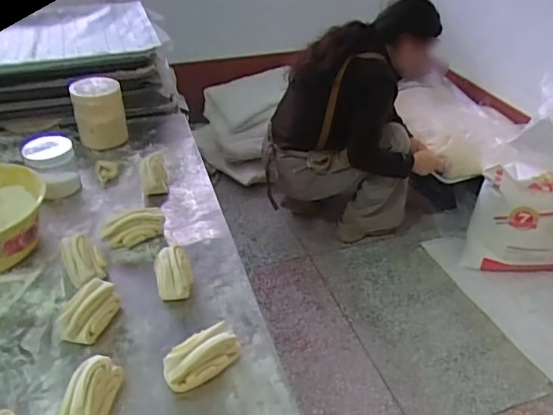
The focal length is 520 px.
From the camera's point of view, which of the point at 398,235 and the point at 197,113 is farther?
the point at 197,113

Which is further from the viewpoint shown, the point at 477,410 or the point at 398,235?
the point at 398,235

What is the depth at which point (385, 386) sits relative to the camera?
60.15 inches

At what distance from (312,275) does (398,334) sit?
14.90 inches

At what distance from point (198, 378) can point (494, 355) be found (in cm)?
129.8

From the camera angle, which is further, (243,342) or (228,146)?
(228,146)

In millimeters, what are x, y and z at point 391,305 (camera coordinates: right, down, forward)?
(401, 341, 1796)

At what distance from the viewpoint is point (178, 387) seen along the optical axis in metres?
0.611

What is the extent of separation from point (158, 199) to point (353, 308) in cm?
102.7

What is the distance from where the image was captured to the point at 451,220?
2.122 meters

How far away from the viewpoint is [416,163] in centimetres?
186.7

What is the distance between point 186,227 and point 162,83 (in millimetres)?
520

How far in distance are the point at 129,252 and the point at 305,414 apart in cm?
88.2

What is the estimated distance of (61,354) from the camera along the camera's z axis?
0.664 m

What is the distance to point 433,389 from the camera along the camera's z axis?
153.2cm

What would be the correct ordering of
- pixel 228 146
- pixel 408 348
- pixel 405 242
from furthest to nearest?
1. pixel 228 146
2. pixel 405 242
3. pixel 408 348

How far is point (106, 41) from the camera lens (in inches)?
51.71

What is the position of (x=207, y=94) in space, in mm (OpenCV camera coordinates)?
(-366, -602, 2752)

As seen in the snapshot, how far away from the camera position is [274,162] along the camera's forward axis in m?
1.935

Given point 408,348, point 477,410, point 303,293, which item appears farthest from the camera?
point 303,293

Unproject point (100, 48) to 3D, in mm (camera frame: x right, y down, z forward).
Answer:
(-441, -398, 1295)

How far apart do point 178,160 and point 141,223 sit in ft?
0.889

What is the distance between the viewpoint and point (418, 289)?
6.132 ft
